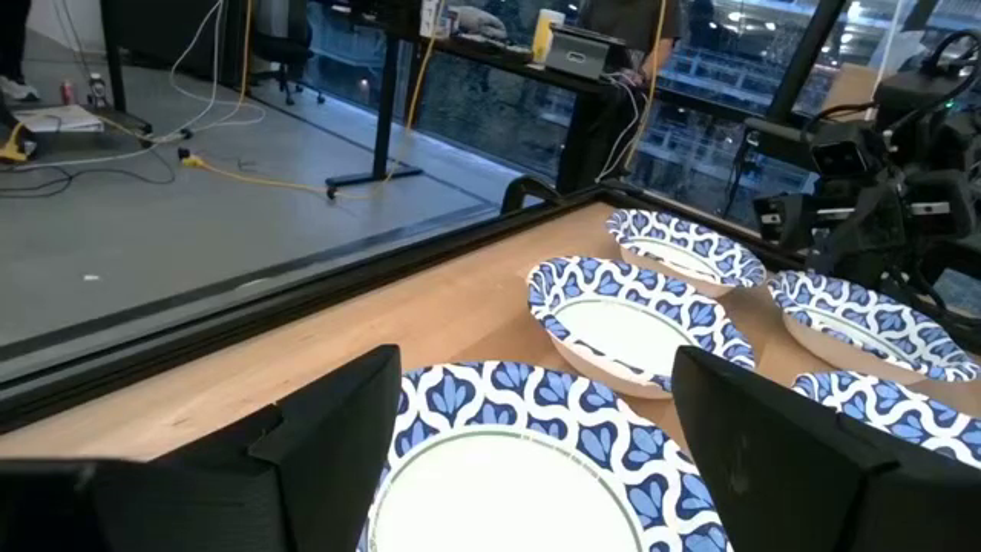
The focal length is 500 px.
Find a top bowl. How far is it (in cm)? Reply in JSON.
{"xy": [669, 244], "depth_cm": 63.2}
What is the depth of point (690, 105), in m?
2.84
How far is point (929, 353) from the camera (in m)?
0.49
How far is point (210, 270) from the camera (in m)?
1.99
